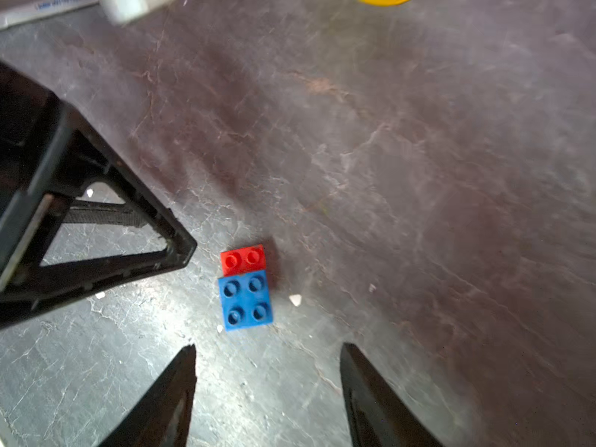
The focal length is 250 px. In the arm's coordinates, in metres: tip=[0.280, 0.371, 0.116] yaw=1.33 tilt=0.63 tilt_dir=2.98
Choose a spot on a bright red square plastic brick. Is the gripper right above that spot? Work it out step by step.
Bright red square plastic brick: at (240, 261)
Where the gripper would land: (271, 323)
Offset right in the picture ≈ -0.023 m
Offset up in the picture ≈ 0.036 m
Picture right, in the arm's axes = (cos(yaw), sin(yaw)) = (cos(1.33), sin(1.33)) = (0.238, 0.971)
Picture up, in the arm's axes = (-sin(yaw), cos(yaw)) = (-0.971, 0.238)
Move = offset right * picture right + offset up * picture up = -0.023 * (0.238, 0.971) + 0.036 * (-0.971, 0.238) = (-0.040, -0.014) m
New position = tip + move = (0.280, 0.371) + (-0.040, -0.014) = (0.240, 0.357) m
Distance to move = sqrt((-0.040)^2 + (-0.014)^2) = 0.042 m
Lined up (within 0.02 m)? 0.042 >= 0.02, so no
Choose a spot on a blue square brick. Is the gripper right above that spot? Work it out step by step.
Blue square brick: at (243, 289)
Where the gripper would land: (271, 323)
Offset right in the picture ≈ -0.018 m
Offset up in the picture ≈ 0.019 m
Picture right, in the arm's axes = (cos(yaw), sin(yaw)) = (cos(1.33), sin(1.33)) = (0.238, 0.971)
Picture up, in the arm's axes = (-sin(yaw), cos(yaw)) = (-0.971, 0.238)
Move = offset right * picture right + offset up * picture up = -0.018 * (0.238, 0.971) + 0.019 * (-0.971, 0.238) = (-0.023, -0.013) m
New position = tip + move = (0.280, 0.371) + (-0.023, -0.013) = (0.257, 0.358) m
Distance to move = sqrt((-0.023)^2 + (-0.013)^2) = 0.026 m
Lined up (within 0.02 m)? 0.026 >= 0.02, so no
